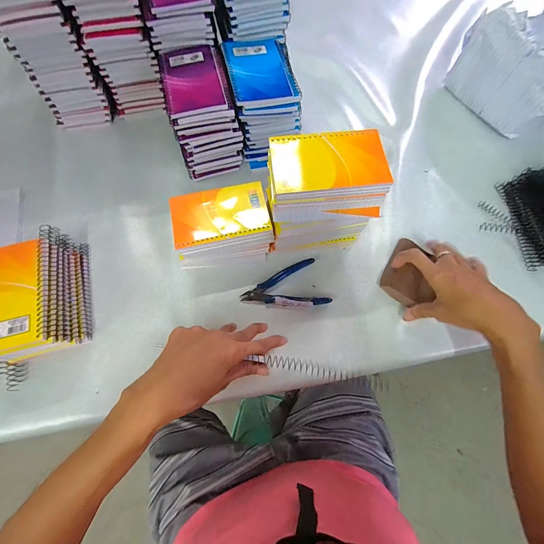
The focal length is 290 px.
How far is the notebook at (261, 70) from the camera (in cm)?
42.6
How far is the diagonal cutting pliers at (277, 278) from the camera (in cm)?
41.5
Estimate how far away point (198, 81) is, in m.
0.413
